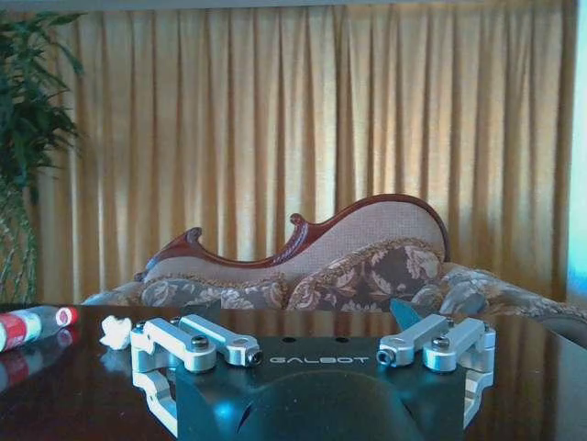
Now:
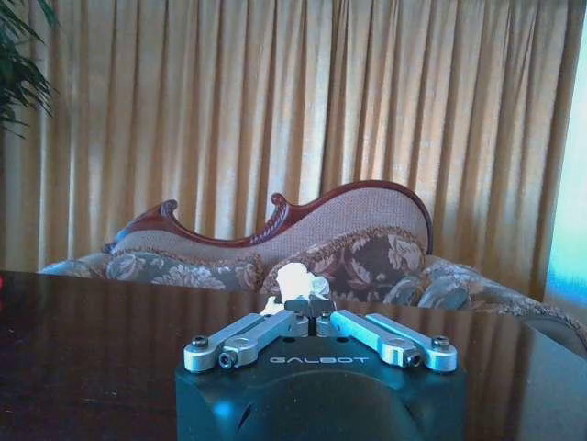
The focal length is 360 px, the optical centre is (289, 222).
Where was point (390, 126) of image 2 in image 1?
[398, 140]
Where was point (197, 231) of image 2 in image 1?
[221, 254]
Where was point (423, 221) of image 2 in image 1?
[438, 230]
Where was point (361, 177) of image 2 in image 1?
[375, 192]
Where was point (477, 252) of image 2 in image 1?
[495, 256]
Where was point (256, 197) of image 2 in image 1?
[274, 219]
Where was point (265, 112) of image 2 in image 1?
[277, 137]
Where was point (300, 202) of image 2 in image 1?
[317, 220]
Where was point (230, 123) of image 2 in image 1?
[245, 150]
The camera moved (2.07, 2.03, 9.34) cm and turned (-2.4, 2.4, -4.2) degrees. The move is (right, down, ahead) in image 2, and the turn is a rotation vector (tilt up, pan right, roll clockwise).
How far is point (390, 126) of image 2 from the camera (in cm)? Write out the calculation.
Same point in image 1: (398, 140)
Lens distortion: small
Corrected for the turn = (398, 140) rotated by (2.4, -2.4, 4.2) degrees = (389, 133)
Shift in y = 133 - 126 = 7 px, too small to triangulate
Depth ≈ 237.4 cm
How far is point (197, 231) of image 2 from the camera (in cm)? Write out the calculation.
Same point in image 1: (221, 254)
Lens distortion: small
Corrected for the turn = (221, 254) rotated by (2.4, -2.4, 4.2) degrees = (204, 233)
Shift in x = 204 - 197 = 7 px, too small to triangulate
Depth ≈ 241.5 cm
